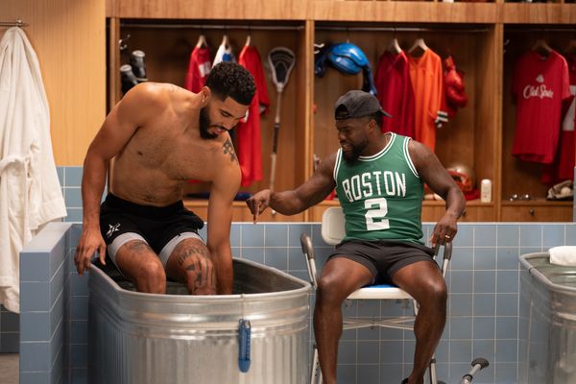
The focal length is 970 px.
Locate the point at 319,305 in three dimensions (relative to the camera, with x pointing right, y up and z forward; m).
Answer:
(0.12, -0.44, 3.71)

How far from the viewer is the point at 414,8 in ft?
20.8

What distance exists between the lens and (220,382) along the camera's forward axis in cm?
301

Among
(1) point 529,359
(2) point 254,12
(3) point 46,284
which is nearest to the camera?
(3) point 46,284

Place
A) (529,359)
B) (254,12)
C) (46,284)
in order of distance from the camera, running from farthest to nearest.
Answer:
(254,12) → (529,359) → (46,284)

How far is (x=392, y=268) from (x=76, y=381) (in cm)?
147

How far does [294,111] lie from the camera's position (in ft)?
22.5

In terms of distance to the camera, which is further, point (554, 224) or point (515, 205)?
point (515, 205)

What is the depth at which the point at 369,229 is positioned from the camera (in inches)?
159

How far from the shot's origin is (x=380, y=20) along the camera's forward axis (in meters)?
6.32

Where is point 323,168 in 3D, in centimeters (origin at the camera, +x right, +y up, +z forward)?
(15, 10, 421)

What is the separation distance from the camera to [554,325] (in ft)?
11.5

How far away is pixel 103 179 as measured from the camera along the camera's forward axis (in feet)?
11.8

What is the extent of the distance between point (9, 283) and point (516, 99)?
407 cm

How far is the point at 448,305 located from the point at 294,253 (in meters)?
0.73

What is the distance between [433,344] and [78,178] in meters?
1.92

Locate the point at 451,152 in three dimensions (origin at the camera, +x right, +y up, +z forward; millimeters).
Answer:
(1188, 289, 7047)

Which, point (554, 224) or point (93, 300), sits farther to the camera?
point (554, 224)

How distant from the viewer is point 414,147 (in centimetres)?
408

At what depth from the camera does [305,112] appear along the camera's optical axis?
20.6 feet

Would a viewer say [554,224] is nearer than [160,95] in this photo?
No

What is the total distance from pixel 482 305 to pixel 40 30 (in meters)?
2.43

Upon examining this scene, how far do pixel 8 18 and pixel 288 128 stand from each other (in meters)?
2.67
